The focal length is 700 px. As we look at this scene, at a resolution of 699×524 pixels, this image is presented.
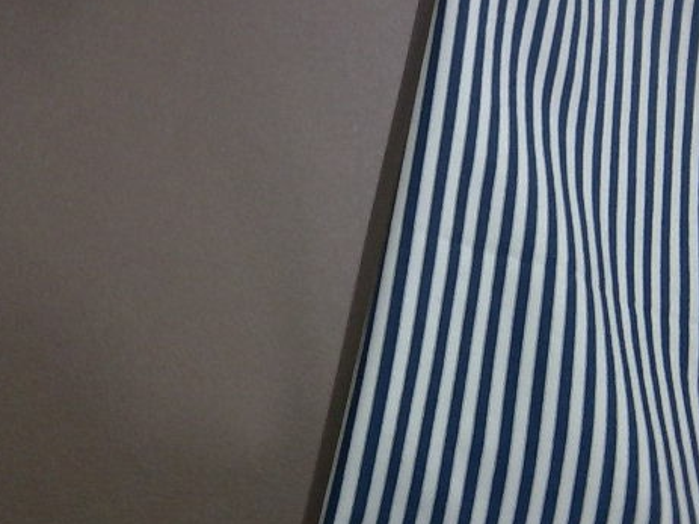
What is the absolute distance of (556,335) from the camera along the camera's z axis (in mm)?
182

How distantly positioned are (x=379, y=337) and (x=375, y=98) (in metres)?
0.064

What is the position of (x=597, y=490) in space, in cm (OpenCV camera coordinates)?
(6.3, 5.8, 17.7)

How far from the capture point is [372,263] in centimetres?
17.9

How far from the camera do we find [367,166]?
0.184 m

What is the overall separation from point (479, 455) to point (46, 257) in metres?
0.112

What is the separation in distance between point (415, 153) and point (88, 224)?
84 millimetres

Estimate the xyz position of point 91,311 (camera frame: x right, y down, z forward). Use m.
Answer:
(-0.057, 0.011, 0.156)

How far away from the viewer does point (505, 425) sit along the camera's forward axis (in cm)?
17.6

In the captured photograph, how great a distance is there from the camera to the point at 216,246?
0.550 ft

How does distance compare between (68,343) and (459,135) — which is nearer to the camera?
(68,343)

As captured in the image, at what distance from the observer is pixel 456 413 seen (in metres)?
0.174

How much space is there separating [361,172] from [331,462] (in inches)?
2.88

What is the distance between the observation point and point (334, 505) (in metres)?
0.164

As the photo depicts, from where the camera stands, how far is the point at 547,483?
17.5 centimetres

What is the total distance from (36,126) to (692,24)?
0.641ft

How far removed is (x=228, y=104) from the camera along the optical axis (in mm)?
176

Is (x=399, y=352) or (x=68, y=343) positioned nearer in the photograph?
(x=68, y=343)

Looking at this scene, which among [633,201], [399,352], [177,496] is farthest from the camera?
[633,201]

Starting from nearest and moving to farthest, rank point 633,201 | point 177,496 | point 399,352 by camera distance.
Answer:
point 177,496, point 399,352, point 633,201

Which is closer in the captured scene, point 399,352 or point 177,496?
point 177,496

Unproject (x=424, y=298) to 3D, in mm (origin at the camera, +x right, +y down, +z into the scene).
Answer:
(19, 9, 179)
